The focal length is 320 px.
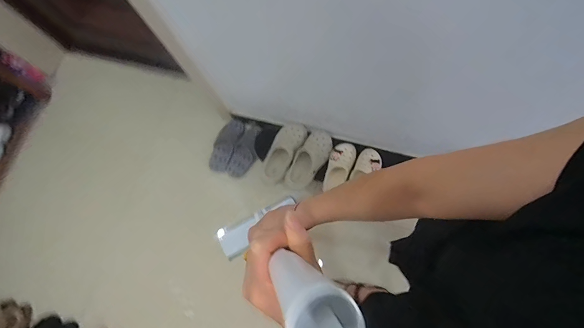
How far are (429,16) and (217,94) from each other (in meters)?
0.890

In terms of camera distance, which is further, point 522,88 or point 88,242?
point 88,242

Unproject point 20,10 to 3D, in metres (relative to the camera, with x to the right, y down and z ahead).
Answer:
(-1.120, -0.640, 1.392)

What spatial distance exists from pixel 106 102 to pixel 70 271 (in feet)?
2.573

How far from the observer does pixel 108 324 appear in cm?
137.3

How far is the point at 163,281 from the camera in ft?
4.755

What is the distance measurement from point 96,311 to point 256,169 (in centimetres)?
88.1

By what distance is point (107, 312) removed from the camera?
4.580 ft

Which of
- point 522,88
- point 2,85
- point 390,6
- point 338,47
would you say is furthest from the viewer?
point 2,85

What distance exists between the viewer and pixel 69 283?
4.715ft

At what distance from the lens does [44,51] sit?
60.47 inches

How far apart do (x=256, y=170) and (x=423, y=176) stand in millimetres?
1157

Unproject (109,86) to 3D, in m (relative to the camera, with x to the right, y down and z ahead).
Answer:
(-0.883, -0.380, 1.619)

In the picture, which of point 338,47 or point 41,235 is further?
point 41,235

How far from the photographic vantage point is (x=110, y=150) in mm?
1627

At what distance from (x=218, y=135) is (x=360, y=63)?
925 millimetres

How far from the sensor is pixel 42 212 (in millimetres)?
1527

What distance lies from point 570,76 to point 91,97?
1824 millimetres

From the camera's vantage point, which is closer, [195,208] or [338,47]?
[338,47]

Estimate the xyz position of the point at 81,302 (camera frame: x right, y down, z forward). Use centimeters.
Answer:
(-88.1, 58.0, 141.6)

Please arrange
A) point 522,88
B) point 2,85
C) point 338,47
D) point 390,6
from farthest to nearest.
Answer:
1. point 2,85
2. point 338,47
3. point 390,6
4. point 522,88

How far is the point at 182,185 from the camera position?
4.982 ft

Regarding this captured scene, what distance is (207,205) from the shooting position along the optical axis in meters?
1.483
